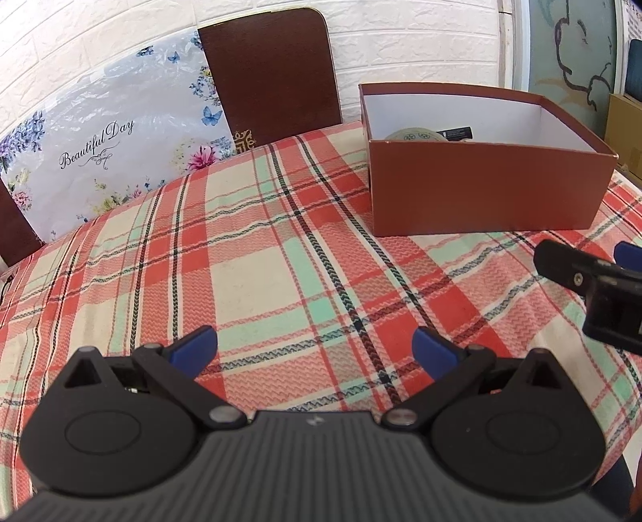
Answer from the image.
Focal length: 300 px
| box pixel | <482, 189> |
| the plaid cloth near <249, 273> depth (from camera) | 10.8 inches |
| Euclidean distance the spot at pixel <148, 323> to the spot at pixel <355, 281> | 7.7 inches |
